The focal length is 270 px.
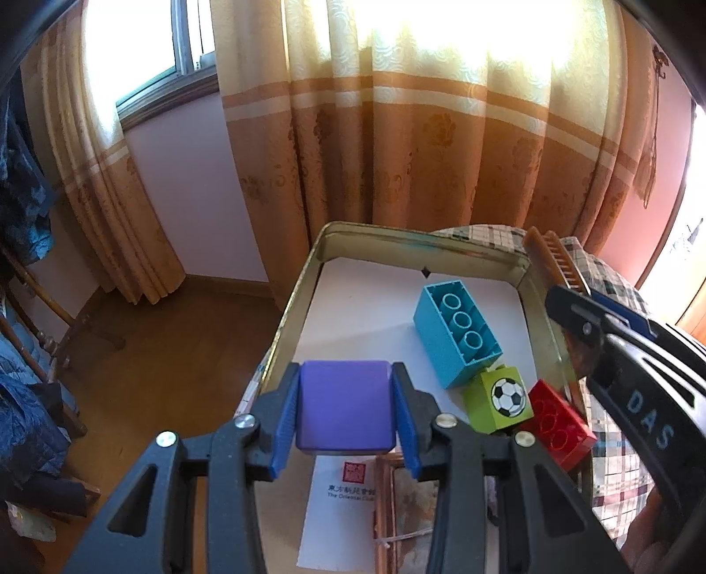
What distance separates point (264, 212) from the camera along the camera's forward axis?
24.57 inches

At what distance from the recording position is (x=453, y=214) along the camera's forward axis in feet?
1.787

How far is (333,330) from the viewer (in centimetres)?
20.6

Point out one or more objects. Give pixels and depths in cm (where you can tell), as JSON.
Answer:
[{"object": "teal brick", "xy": [457, 334], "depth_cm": 16.2}, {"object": "gold metal tin", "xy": [294, 300]}, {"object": "red brick", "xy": [558, 426], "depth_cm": 10.8}, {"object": "purple block", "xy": [345, 404], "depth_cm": 10.0}, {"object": "wood floor", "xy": [177, 353], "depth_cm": 90.8}]

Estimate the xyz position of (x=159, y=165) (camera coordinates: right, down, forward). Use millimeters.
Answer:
(-663, -487, 700)

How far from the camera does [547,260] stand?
4.71 inches

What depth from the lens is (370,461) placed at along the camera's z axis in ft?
0.393

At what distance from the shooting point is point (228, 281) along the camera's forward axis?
108.2 centimetres

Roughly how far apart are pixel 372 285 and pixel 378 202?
15.40 inches

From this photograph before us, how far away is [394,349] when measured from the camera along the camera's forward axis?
19.6cm

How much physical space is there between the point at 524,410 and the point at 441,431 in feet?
0.346

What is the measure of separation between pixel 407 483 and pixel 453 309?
0.370 feet

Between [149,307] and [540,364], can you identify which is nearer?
[540,364]

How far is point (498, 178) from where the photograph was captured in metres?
0.479

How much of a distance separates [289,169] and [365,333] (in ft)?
1.536

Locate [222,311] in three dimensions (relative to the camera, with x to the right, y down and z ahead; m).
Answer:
(-0.514, 0.039, 1.046)

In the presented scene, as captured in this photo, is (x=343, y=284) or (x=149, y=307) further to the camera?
(x=149, y=307)
